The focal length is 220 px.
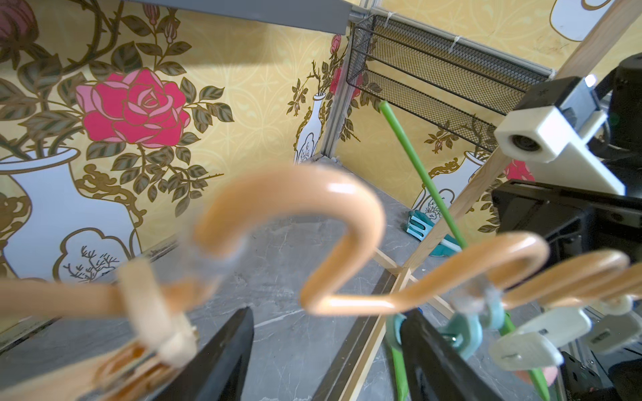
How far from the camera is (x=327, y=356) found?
36.0 centimetres

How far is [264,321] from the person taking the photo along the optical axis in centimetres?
37.1

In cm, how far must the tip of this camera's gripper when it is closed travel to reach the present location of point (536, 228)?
17.4

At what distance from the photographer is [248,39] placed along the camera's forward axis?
38.3 cm

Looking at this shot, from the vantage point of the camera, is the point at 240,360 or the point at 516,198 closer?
the point at 240,360

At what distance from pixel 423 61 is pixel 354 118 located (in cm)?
25.5

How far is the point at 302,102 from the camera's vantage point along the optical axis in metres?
0.60

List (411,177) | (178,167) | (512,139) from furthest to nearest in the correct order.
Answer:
1. (411,177)
2. (178,167)
3. (512,139)

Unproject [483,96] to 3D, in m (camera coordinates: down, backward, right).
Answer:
(-0.217, -0.528, 0.379)

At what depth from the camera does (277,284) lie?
0.42 meters

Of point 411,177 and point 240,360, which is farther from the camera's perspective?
point 411,177

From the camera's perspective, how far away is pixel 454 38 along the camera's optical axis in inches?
20.14

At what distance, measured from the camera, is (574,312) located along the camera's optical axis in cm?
13.3

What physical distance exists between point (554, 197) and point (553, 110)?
78 millimetres

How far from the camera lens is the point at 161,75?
0.30 metres

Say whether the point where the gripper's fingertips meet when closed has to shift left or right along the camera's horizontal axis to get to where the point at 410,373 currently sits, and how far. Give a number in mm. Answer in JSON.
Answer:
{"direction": "right", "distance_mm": 33}

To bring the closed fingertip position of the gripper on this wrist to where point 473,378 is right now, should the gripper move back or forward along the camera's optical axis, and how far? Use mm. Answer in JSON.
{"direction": "back", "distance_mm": 35}

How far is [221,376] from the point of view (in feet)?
0.23

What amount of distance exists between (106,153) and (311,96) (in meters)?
0.46

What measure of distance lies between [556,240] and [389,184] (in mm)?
635

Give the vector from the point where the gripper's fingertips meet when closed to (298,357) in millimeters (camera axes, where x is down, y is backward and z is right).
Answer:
(187, -253, -38)

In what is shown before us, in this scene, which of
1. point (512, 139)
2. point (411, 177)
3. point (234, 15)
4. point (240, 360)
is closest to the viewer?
point (240, 360)

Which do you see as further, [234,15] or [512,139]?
[234,15]

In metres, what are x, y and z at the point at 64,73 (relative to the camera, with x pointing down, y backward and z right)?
(-0.117, -0.230, -0.265)

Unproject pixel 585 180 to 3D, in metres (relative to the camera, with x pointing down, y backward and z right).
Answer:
(-0.009, -0.150, 0.177)

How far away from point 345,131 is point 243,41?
0.47 m

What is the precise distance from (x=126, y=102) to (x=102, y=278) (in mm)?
273
